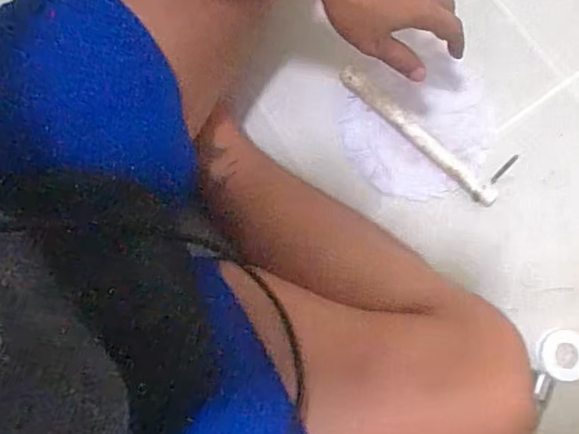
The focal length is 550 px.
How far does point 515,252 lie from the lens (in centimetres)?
57.7

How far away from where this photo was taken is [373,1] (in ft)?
1.278

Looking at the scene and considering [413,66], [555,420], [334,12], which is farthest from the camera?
[555,420]

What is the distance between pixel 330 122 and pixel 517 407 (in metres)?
0.346

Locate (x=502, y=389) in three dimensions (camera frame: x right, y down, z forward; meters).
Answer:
(0.164, 0.131, 0.421)

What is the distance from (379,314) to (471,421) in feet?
0.349

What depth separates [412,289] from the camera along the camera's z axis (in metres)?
0.479

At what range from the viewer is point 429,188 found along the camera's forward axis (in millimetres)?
597

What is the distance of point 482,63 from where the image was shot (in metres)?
0.605

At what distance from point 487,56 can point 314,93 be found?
0.208 metres

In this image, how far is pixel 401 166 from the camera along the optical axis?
0.601 m

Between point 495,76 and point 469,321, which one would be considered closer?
point 469,321

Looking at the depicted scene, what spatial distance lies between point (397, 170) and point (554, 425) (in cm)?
30.8

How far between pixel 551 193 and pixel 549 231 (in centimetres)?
4.2

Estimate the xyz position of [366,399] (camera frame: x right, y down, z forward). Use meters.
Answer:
(0.062, 0.140, 0.443)

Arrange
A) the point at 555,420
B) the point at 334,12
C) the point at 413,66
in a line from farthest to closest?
the point at 555,420 → the point at 413,66 → the point at 334,12

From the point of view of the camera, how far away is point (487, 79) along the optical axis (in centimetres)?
60.1

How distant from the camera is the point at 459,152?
23.29 inches

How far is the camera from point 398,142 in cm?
59.6

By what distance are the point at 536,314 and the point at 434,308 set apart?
170 millimetres

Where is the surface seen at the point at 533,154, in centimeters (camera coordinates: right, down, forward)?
(27.4, -6.9, 58.4)

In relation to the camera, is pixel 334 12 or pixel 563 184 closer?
pixel 334 12

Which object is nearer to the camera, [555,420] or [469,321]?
[469,321]
